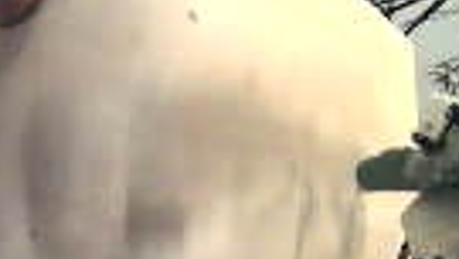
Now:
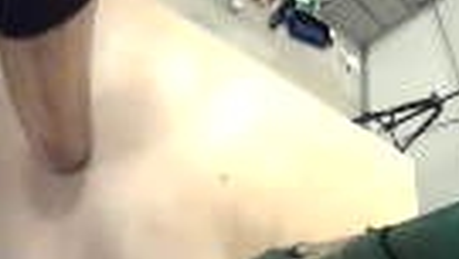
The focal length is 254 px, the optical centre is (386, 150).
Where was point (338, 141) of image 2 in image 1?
[336, 3]
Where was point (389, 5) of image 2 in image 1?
out of view
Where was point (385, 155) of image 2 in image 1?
[387, 32]
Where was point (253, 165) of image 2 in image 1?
[233, 10]
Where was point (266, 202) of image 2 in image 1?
[248, 54]
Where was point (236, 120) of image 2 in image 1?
out of view
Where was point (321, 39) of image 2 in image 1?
out of view
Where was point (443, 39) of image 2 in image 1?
out of view
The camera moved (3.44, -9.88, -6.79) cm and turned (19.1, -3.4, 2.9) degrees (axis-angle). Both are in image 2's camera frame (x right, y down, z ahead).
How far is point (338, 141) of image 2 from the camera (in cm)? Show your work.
Match in image 1: (336, 3)
Lens distortion: too large to triangulate
Depth by eye ~ 60.1 cm
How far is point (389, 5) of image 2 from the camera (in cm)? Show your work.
Match in image 1: out of view, so can't triangulate
Depth by eye ~ 183.0 cm
